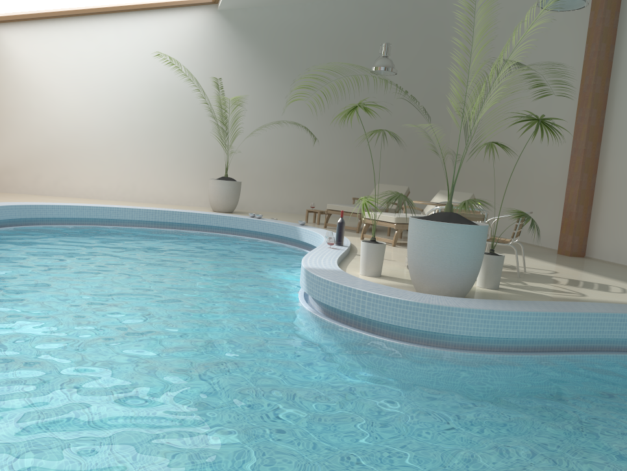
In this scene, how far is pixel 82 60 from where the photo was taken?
37.8 feet

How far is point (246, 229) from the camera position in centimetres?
990

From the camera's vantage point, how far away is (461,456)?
2.56 meters

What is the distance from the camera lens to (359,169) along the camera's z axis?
13302mm

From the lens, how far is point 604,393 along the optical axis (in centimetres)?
358

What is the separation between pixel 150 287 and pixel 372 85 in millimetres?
9134

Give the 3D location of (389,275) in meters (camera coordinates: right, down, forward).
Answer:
(0.76, 0.40, 5.74)

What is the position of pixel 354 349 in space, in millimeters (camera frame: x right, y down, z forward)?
(284, 795, 4026)

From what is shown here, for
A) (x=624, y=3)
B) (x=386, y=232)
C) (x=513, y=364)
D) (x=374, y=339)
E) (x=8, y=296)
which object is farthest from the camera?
(x=386, y=232)

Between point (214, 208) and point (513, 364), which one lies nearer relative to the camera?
point (513, 364)

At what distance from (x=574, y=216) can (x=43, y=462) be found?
8.72 m

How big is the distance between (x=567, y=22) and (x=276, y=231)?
20.5ft

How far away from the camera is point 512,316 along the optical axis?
164 inches

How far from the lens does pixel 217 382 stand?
125 inches

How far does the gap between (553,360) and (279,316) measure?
83.4 inches

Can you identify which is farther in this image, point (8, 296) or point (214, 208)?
point (214, 208)

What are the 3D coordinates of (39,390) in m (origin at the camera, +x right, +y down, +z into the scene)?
(-1.36, 0.77, 2.86)

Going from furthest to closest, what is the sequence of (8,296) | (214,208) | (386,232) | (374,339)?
(214,208)
(386,232)
(8,296)
(374,339)

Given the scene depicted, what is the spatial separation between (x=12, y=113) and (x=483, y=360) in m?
10.7

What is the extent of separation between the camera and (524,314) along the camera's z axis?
4200mm

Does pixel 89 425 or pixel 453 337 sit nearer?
pixel 89 425

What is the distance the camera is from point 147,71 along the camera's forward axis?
11851 mm

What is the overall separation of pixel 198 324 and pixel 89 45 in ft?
30.2
